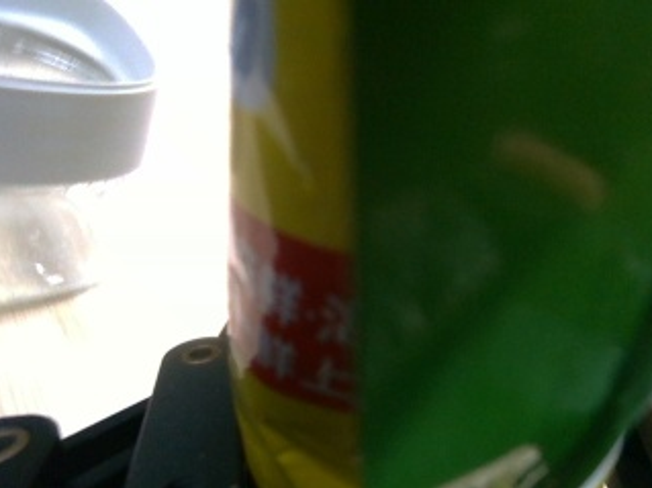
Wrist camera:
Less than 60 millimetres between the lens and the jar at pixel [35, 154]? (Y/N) N
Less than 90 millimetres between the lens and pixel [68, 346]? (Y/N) N
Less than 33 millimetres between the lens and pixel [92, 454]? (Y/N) N
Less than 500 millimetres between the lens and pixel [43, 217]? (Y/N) Y
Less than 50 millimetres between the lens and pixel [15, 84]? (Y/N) N
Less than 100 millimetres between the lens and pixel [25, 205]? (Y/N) N
